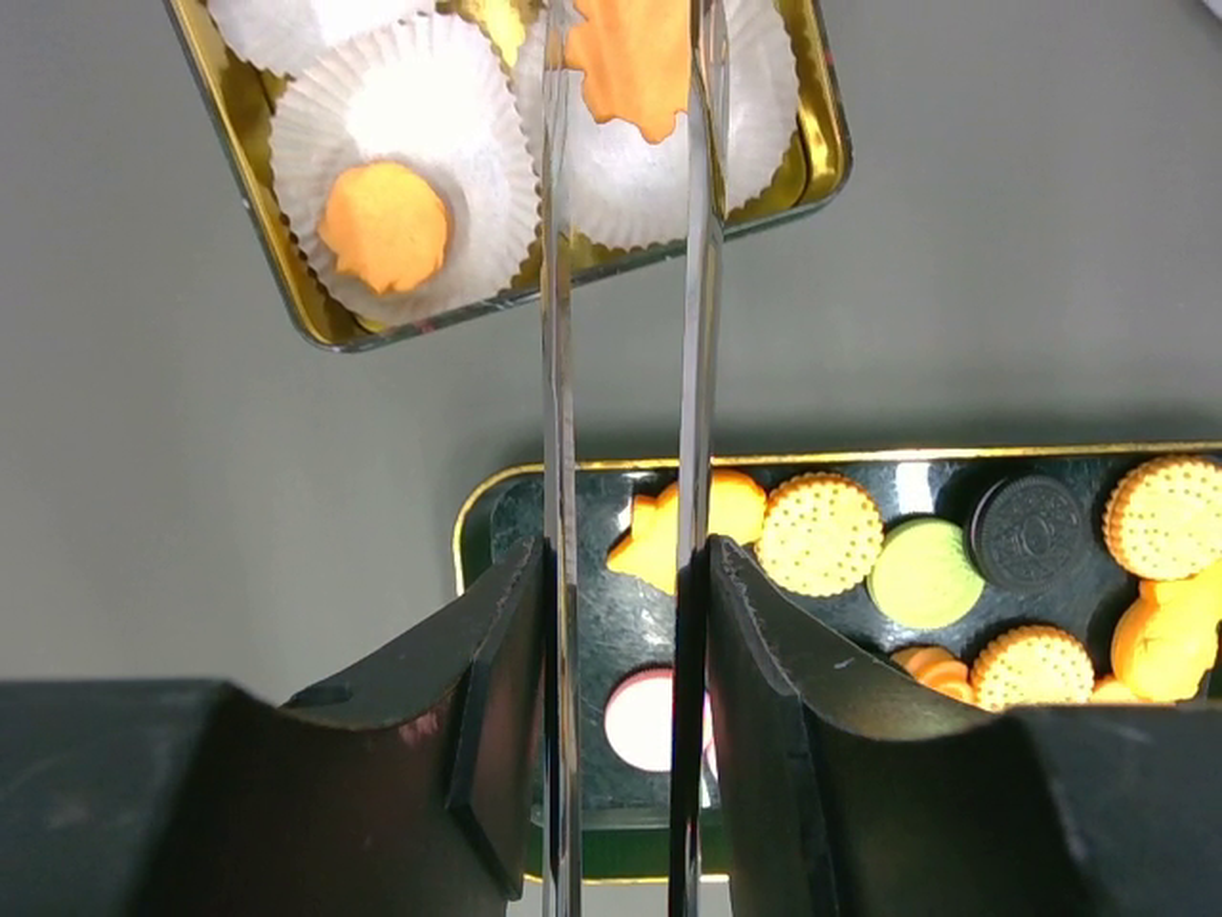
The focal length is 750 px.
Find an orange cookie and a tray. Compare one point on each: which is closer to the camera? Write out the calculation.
Orange cookie: pixel (1165, 511), depth ≈ 27.9 cm
Tray: pixel (239, 94), depth ≈ 21.8 cm
Compare the depths: 21.8 < 27.9
Closer: tray
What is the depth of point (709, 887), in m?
0.340
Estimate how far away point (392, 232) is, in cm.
24.2
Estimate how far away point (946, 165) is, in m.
0.261
